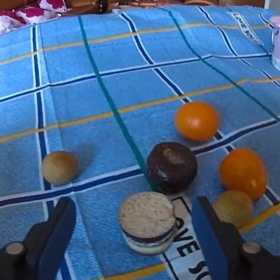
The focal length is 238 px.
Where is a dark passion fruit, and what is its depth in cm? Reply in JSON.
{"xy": [171, 167], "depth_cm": 16.0}
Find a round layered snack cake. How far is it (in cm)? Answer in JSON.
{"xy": [146, 227], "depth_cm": 11.9}
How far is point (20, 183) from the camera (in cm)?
17.8
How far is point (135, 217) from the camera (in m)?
0.125
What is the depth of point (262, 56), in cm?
35.9
